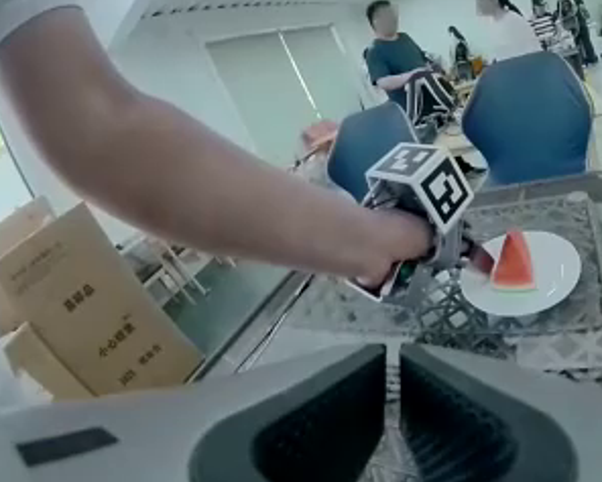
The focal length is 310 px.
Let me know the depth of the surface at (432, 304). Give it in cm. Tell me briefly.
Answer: I'd estimate 39.6 cm.
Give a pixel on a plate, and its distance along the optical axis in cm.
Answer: (558, 283), 27.1 cm
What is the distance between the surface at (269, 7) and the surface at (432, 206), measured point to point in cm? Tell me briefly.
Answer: I get 559.4 cm.
